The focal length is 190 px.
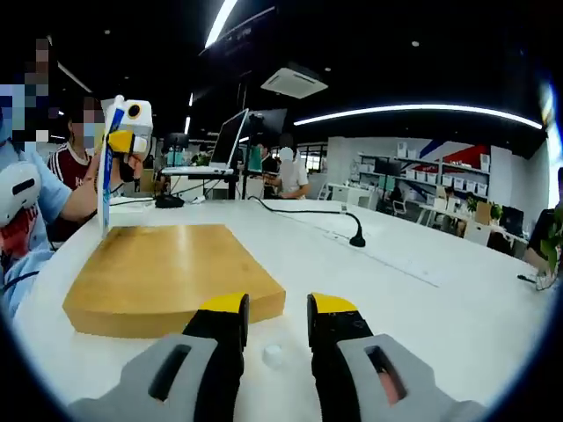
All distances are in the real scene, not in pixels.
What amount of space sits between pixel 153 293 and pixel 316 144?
251.44 inches

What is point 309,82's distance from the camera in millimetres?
2539

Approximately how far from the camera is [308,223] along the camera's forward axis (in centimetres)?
51.6

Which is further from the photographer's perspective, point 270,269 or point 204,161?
point 204,161

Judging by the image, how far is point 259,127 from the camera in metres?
1.91

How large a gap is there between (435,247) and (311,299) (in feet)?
1.69

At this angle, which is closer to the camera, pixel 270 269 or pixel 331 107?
pixel 270 269

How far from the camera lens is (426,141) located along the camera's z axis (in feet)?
11.52

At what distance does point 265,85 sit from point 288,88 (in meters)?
0.44

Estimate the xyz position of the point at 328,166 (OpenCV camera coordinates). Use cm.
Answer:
(164.1, -147.0, 589.6)

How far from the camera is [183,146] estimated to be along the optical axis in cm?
356.6

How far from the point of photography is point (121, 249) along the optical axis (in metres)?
0.16

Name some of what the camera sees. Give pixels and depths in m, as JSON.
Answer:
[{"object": "tabletop", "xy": [422, 290], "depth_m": 0.195}, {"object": "wooden board", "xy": [171, 272], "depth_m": 0.154}, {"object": "removed cap", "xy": [274, 354], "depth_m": 0.113}]

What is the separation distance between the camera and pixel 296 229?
448 millimetres

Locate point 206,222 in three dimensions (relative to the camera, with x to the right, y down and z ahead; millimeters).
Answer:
(-172, 29, 415)

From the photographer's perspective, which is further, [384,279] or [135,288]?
[384,279]

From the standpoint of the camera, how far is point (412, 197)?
12.816 ft

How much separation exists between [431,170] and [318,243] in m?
4.92
